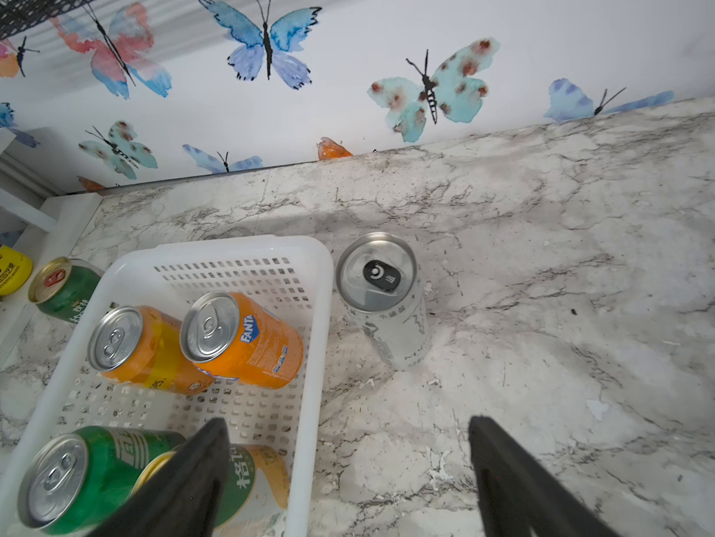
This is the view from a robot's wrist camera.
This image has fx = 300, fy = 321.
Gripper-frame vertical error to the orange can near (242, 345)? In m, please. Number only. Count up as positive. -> -0.066
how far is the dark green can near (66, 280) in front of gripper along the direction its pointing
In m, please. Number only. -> 0.218
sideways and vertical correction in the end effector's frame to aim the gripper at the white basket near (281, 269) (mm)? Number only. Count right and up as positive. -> (-62, -47)
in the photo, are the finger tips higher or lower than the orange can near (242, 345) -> lower
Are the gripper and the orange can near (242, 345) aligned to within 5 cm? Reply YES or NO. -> NO
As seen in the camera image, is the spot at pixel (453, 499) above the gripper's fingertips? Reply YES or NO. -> NO
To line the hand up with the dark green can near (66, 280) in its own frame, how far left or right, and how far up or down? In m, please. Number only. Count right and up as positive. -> (-0.299, -0.069)
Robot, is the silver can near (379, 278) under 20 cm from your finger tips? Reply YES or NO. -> YES
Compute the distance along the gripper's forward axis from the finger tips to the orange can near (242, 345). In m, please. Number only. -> 0.118
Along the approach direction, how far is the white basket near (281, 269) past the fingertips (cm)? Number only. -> 20.2
